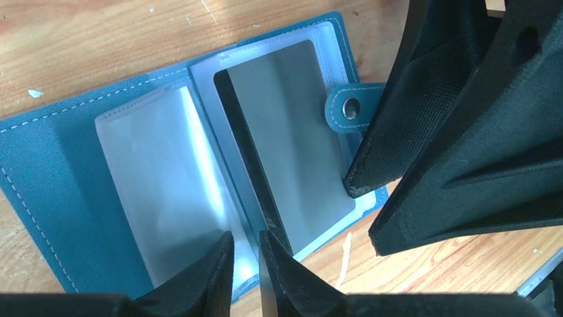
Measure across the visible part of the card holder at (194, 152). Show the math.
Actual span ≈ 14.6 cm
Edges: (33, 237), (360, 130)
Apparent span = √((360 - 33)² + (237 - 130)²) = 344 px
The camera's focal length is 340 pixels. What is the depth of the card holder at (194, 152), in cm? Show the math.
Depth = focal length · actual span / apparent span = 340 · 14.6 / 344 = 14.4 cm
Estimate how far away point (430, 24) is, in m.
0.128
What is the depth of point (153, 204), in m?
0.134
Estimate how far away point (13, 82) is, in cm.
11.4
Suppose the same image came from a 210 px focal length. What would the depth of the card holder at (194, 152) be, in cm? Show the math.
Depth = focal length · actual span / apparent span = 210 · 14.6 / 344 = 8.9 cm
